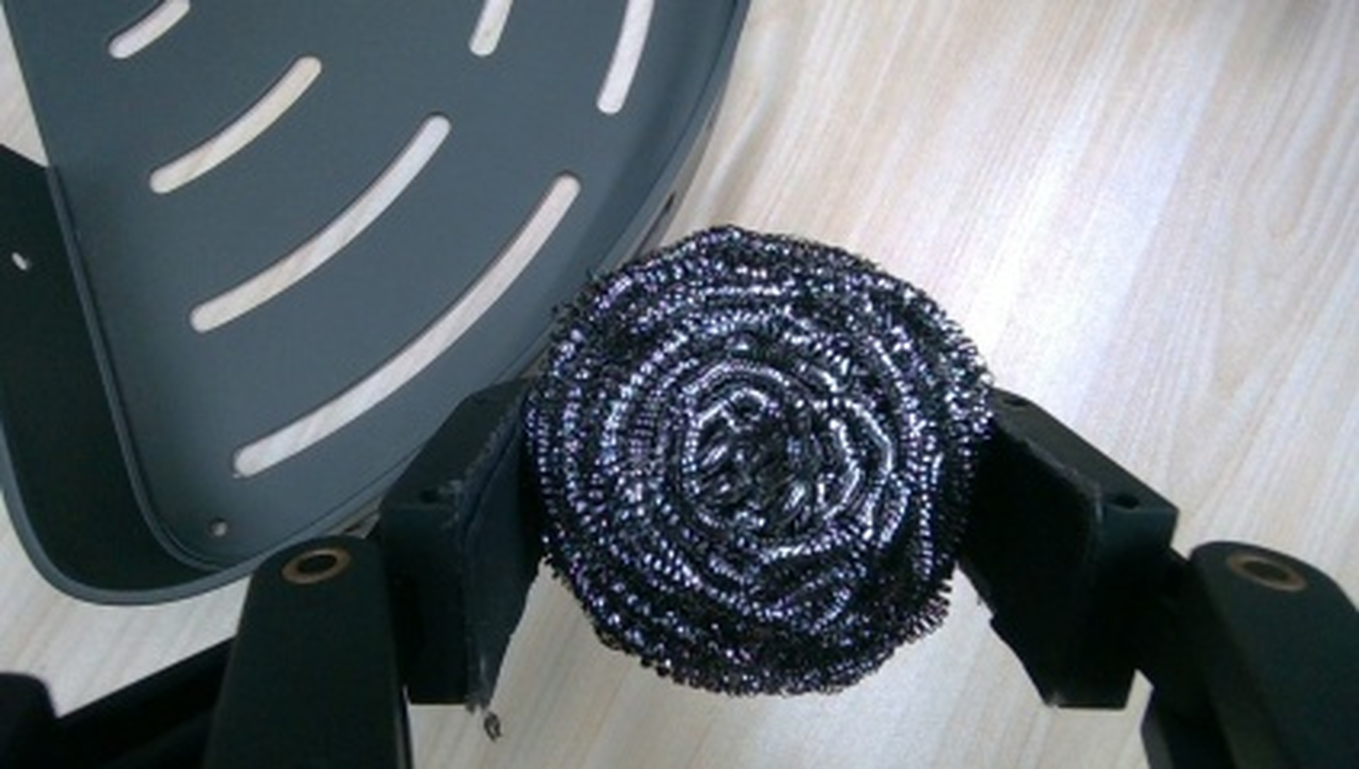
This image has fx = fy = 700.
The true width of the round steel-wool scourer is 54 mm.
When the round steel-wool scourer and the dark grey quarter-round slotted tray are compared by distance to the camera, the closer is the round steel-wool scourer.
